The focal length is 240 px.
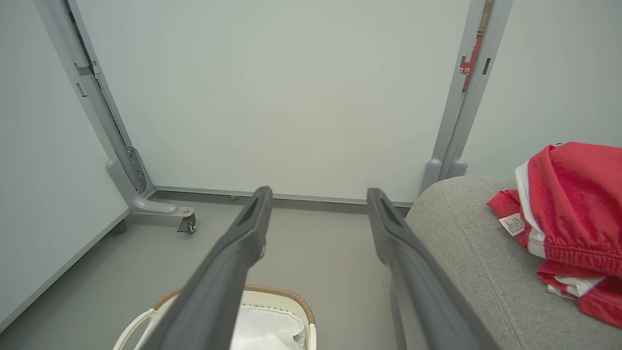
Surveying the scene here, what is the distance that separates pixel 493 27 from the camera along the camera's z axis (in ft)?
1.635

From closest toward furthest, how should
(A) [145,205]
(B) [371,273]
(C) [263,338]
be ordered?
(C) [263,338] → (B) [371,273] → (A) [145,205]

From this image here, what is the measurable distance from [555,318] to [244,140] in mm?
745

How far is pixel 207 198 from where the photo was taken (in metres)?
0.972

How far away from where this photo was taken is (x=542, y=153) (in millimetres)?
250

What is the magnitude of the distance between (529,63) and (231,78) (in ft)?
2.411

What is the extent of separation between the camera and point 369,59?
0.571m

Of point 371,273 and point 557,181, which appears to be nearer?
point 557,181

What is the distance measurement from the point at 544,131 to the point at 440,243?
549 mm

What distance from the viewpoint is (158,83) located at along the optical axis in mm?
675

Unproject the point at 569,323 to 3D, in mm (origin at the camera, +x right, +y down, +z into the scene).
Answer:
(233, 118, 197)

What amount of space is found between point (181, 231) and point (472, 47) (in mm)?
951

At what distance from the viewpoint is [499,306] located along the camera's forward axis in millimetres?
236

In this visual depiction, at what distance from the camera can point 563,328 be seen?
0.196 meters

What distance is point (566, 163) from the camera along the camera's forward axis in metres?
0.225

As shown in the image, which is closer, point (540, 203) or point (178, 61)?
point (540, 203)

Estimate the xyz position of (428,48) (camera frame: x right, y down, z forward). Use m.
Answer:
(0.272, -0.338, 0.542)

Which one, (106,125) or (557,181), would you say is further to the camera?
(106,125)

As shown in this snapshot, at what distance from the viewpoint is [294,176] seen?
0.787 metres

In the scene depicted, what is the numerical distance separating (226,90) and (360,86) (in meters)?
0.370

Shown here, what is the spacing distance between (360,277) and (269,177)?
0.427 meters

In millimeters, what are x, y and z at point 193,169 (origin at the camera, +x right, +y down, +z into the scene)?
(-418, -85, 828)

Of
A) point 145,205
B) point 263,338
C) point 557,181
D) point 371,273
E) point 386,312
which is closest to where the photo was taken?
point 557,181
